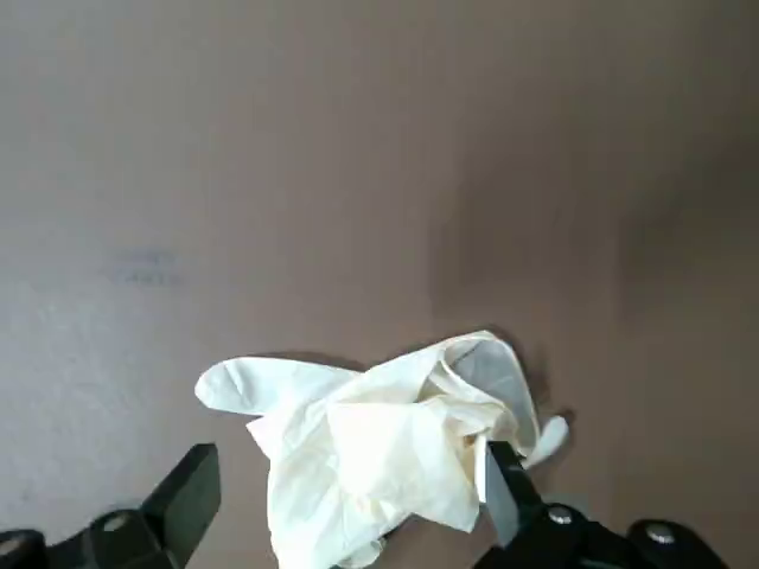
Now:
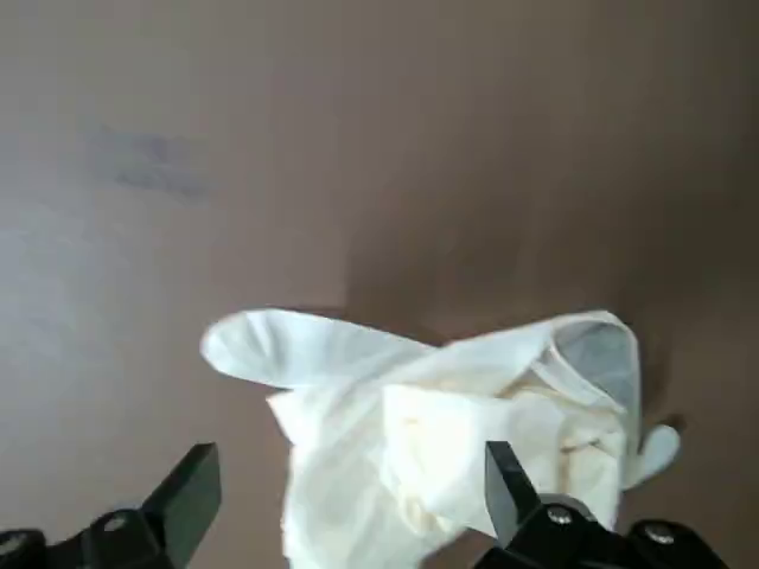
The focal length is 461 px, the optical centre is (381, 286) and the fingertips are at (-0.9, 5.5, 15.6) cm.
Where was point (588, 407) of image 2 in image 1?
[477, 403]
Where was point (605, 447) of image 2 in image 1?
[494, 433]
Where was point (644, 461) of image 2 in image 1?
[540, 445]
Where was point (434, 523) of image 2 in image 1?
[381, 511]
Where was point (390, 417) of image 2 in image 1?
[333, 429]
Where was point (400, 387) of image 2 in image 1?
[337, 404]
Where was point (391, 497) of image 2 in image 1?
[348, 493]
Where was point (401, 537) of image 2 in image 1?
[356, 525]
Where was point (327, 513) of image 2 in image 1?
[298, 510]
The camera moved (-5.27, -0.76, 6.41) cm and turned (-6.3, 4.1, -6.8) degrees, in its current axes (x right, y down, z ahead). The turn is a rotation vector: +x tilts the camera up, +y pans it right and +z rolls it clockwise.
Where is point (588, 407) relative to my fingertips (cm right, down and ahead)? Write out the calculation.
In image 1: (477, 403)
Lens distortion: small
With the camera's turn undone = (477, 403) rotated by (6.3, -4.1, 6.8) degrees = (430, 358)
Disparity in x = 430 - 588 = -158 px
Pixels from centre = 430 - 381 = 49 px
Depth = (focal length × move right - pixels from centre × move ahead) / disparity = (461 × (-5.27) - 49 × 6.41) / (-158) = (-2429.47 - 314.09) / (-158) = -2743.56 / (-158) = 17.4 cm
Right of the camera = (x - centre x) × depth / focal length = (588 - 381) × 17.4 / 461 = 7.8 cm
Down from the camera = (y - centre y) × depth / focal length = (407 - 286) × 17.4 / 461 = 4.6 cm
From the fingertips = (right, down, depth) - fingertips = (7.8, 4.6, 17.4) - (-0.9, 5.5, 15.6) = (8.7, -0.9, 1.8) cm
Between the fingers? no
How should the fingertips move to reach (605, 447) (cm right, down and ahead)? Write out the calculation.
In image 1: (494, 433)
Lens distortion: small
With the camera's turn undone = (494, 433) rotated by (6.3, -4.1, 6.8) degrees = (442, 387)
Disparity in x = 442 - 605 = -163 px
Pixels from centre = 442 - 381 = 61 px
Depth = (focal length × move right - pixels from centre × move ahead) / disparity = (461 × (-5.27) - 61 × 6.41) / (-163) = (-2429.47 - 391.01) / (-163) = -2820.48 / (-163) = 17.3 cm
Right of the camera = (x - centre x) × depth / focal length = (605 - 381) × 17.3 / 461 = 8.4 cm
Down from the camera = (y - centre y) × depth / focal length = (447 - 286) × 17.3 / 461 = 6.0 cm
From the fingertips = (right, down, depth) - fingertips = (8.4, 6.0, 17.3) - (-0.9, 5.5, 15.6) = (9.3, 0.5, 1.7) cm
Between the fingers? no
